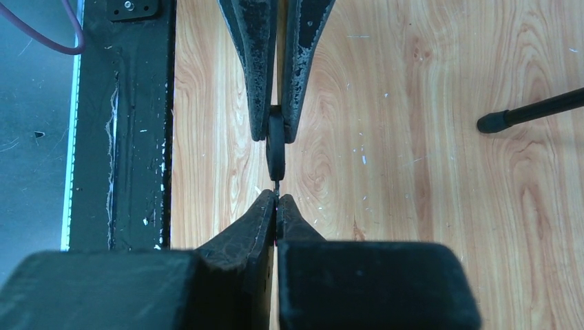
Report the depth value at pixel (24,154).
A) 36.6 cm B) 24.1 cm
A)
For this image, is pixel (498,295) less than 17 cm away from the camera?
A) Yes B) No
B)
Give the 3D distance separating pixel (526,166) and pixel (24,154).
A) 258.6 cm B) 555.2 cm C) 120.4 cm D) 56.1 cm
D)
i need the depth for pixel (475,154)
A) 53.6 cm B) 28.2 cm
B)
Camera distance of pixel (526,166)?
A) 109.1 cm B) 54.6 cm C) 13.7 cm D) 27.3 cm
D)
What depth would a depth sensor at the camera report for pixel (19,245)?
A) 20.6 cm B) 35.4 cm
B)
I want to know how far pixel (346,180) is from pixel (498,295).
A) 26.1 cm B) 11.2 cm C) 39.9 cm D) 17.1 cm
D)
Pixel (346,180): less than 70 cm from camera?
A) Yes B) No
A)
